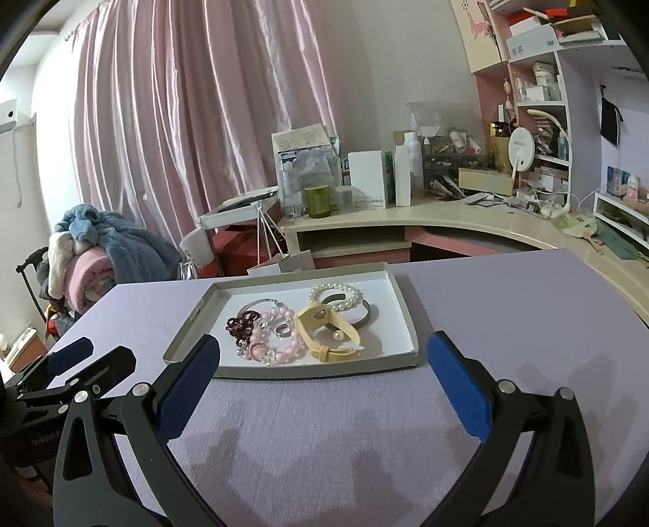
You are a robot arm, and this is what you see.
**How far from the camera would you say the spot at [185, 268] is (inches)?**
34.5 inches

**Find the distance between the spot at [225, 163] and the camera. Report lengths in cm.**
100.8 centimeters

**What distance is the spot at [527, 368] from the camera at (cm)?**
18.1 centimeters

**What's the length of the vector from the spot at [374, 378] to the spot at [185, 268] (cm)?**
88.2 centimeters

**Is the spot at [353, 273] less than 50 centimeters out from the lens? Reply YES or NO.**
YES

